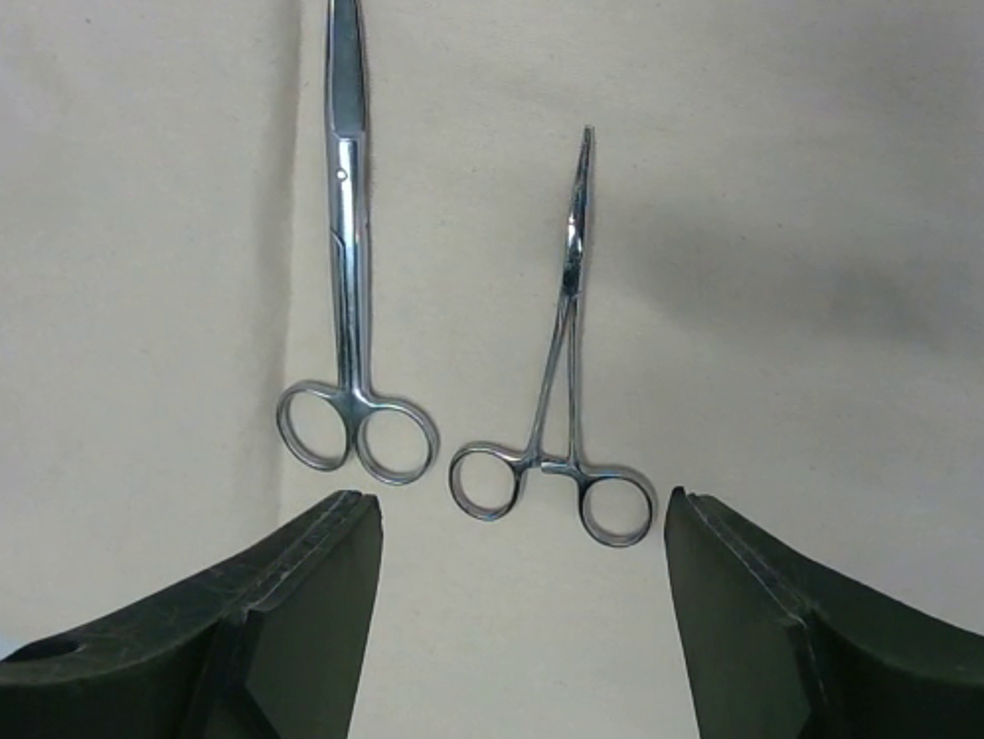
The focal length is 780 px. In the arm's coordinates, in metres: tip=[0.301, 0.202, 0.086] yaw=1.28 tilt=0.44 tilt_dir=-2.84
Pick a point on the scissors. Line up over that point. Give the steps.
Scissors: pixel (354, 398)
Spot straight below the gripper: (583, 337)
Offset right in the image ~ -0.071 m
Offset up in the image ~ -0.028 m
Image right, in the arm's axes = (cos(yaw), sin(yaw)) = (cos(1.28), sin(1.28)) = (0.287, 0.958)
Image up, in the arm's axes = (-sin(yaw), cos(yaw)) = (-0.958, 0.287)
Move = offset right * image right + offset up * image up = -0.071 * (0.287, 0.958) + (-0.028) * (-0.958, 0.287) = (0.006, -0.076) m
Goal = tip + move = (0.301, 0.202) + (0.006, -0.076) = (0.307, 0.126) m
Length of the move = sqrt(0.006**2 + (-0.076)**2) = 0.076 m
Already lined up (within 0.02 m)? 0.076 >= 0.02, so no
